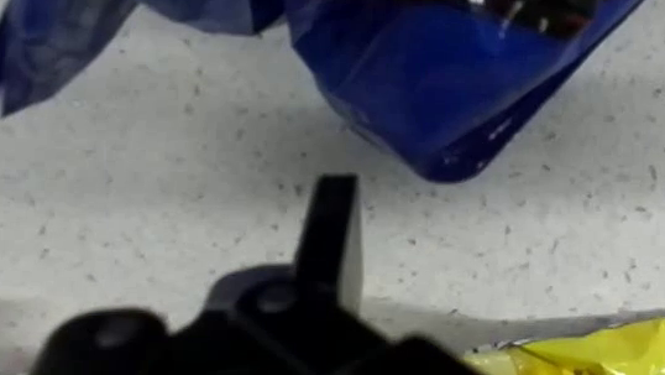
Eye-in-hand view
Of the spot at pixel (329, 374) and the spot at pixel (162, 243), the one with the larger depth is the spot at pixel (162, 243).
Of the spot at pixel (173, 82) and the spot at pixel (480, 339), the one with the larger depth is the spot at pixel (480, 339).
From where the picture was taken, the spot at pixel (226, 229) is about 0.241 meters away.
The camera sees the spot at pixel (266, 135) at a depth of 0.225 meters.
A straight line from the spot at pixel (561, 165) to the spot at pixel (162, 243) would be 0.106 meters long.
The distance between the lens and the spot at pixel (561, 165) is 0.225 meters.
